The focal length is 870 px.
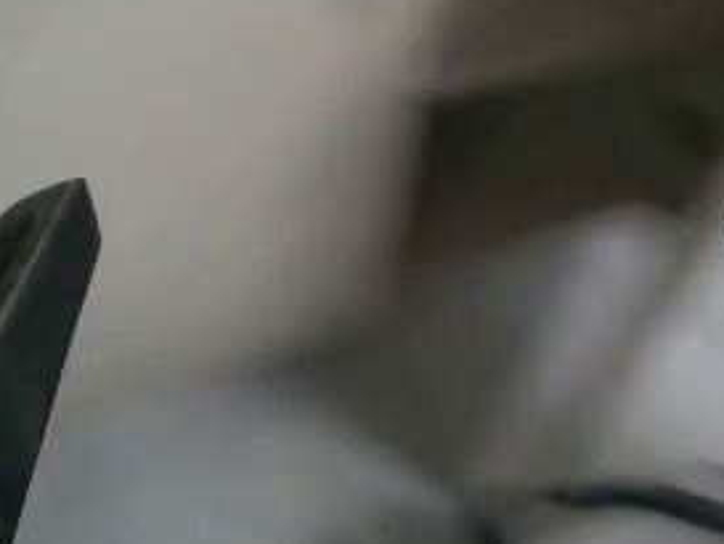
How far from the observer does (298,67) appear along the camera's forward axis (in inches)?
20.67

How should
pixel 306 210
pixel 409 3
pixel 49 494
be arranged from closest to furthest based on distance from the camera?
pixel 409 3 < pixel 306 210 < pixel 49 494

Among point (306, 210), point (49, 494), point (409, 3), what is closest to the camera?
point (409, 3)

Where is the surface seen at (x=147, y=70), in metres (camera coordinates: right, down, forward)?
(-0.119, -0.111, 0.472)

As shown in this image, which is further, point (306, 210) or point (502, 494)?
point (502, 494)

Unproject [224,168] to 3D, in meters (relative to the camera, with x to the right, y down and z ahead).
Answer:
(-0.092, -0.069, 0.575)

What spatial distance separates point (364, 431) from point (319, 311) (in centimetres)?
18.2

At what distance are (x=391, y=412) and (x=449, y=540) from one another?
0.475ft

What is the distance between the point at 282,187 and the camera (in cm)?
62.0

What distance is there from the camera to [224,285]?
693 millimetres

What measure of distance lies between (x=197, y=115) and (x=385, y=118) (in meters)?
0.146

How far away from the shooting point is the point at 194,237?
0.622 metres

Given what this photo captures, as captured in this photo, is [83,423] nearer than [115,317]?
No

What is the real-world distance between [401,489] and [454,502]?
0.055m

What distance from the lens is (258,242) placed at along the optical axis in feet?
2.180

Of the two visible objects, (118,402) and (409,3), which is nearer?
(409,3)

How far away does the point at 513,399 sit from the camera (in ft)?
3.135

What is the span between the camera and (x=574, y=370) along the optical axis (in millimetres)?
980

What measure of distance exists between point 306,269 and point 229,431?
25.8 centimetres

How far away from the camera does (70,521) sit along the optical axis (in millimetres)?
830

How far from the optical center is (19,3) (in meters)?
0.402

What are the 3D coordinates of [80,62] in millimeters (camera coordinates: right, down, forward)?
(-148, -110, 449)

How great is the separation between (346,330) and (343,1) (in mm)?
420
